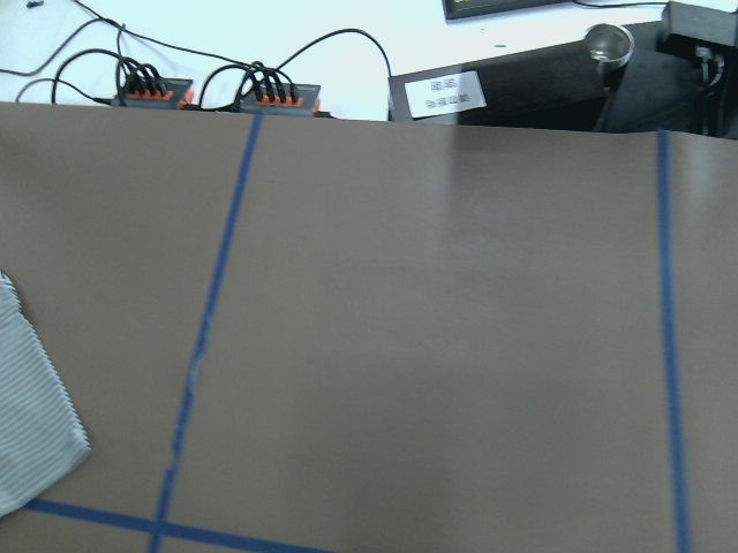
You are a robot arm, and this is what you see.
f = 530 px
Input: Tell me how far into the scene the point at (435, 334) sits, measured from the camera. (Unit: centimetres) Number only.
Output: 46.4
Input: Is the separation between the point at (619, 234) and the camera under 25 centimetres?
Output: no
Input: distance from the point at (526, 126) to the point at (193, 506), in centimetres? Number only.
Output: 49.4
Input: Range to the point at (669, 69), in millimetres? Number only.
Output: 540
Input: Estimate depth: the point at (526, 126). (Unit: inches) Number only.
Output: 22.9
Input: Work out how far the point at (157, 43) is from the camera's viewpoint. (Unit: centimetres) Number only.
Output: 76.0
